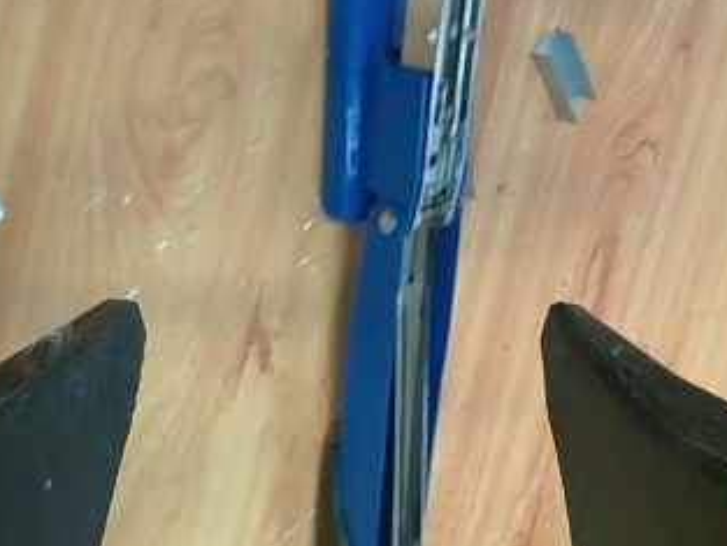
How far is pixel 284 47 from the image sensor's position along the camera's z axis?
0.769 feet

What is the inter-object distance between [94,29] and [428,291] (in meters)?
0.114

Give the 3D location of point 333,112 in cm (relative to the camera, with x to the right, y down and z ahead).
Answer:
(-0.8, -4.4, 24.7)

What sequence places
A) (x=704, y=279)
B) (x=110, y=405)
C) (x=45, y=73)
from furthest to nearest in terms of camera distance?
(x=704, y=279) → (x=45, y=73) → (x=110, y=405)

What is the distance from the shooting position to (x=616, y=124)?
338 mm

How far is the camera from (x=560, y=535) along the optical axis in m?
0.404

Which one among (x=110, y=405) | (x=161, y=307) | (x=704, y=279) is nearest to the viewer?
(x=110, y=405)

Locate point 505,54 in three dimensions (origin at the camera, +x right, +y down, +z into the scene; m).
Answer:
(0.046, -0.071, 0.288)

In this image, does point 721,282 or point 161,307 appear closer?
point 161,307

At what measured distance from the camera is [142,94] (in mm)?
213

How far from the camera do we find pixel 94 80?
205 millimetres

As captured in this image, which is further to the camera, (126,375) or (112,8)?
(112,8)

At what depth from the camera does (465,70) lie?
0.762ft

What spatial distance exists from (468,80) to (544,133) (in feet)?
0.285

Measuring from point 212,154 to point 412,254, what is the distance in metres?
0.060

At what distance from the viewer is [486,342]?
32.8 cm

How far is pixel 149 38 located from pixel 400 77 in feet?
0.210

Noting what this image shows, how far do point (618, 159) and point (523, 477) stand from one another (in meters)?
0.133

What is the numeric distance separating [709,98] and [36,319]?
287mm

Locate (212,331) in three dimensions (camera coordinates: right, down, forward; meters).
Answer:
(-0.041, 0.015, 0.249)

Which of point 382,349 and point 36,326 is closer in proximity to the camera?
point 36,326

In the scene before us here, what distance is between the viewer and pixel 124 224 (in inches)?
8.72

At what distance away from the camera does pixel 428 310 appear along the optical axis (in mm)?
259
